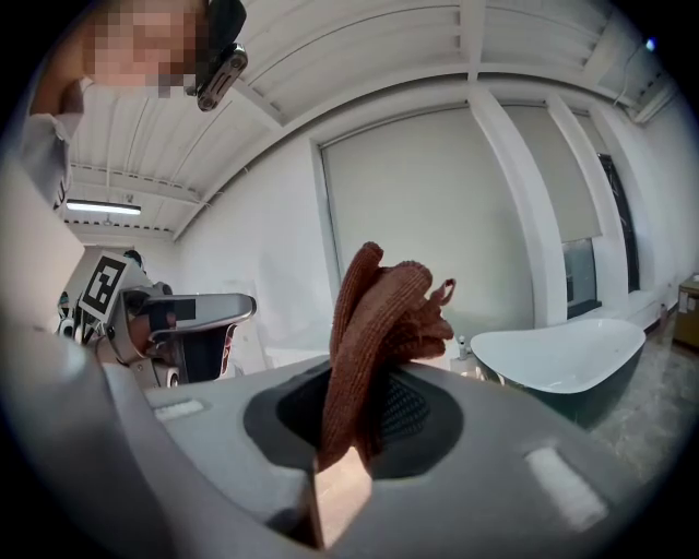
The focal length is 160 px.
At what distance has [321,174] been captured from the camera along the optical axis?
1511 millimetres

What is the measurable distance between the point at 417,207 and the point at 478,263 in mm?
644

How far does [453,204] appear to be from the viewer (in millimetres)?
1126

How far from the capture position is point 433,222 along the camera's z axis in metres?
1.188

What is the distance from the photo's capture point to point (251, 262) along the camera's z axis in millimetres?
1691

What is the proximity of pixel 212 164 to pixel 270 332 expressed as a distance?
2366 mm

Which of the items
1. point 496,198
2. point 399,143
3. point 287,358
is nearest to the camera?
point 287,358

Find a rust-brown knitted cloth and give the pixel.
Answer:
[377,317]

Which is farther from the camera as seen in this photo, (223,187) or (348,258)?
(223,187)

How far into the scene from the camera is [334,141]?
149.6 centimetres

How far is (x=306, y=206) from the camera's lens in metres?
1.414

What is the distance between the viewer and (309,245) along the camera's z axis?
4.578 feet

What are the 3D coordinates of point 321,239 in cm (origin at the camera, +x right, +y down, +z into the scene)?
(-25.0, -29.2, 135.1)

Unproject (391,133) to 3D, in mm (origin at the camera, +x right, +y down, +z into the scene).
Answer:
(390, -1376, 1302)

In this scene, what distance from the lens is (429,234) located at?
3.929 feet

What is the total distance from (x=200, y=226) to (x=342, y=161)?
2.817 meters

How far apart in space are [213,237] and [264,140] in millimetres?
1630

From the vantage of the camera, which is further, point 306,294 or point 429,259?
point 306,294
